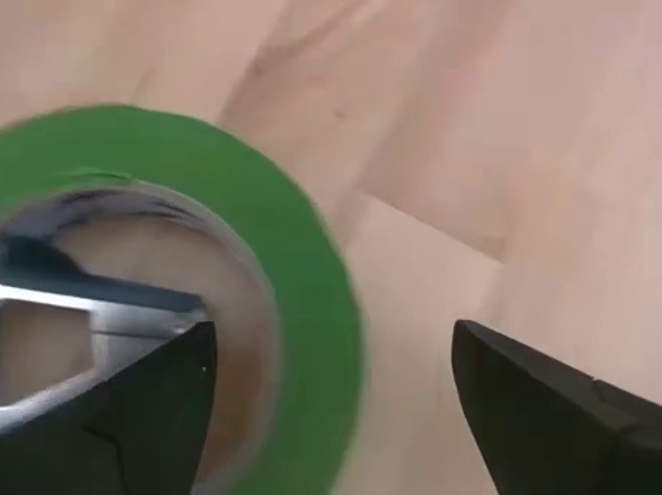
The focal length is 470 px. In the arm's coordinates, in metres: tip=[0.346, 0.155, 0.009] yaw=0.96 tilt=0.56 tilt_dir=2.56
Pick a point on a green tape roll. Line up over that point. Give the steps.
Green tape roll: at (108, 145)
Spot straight below the gripper: (339, 341)
Error right in the picture ≈ -0.054 m
Error up in the picture ≈ 0.044 m
Picture right, in the arm's axes = (cos(yaw), sin(yaw)) = (cos(0.96), sin(0.96)) = (0.574, 0.819)
Picture up, in the arm's axes = (-sin(yaw), cos(yaw)) = (-0.819, 0.574)
Move = error right × picture right + error up × picture up = -0.054 × (0.574, 0.819) + 0.044 × (-0.819, 0.574) = (-0.067, -0.019) m
Target = tip + move = (0.346, 0.155) + (-0.067, -0.019) = (0.279, 0.136) m
Distance to move = √((-0.067)² + (-0.019)²) = 0.070 m
Lined up to begin with (within 0.02 m)? 0.070 ≥ 0.02, so no
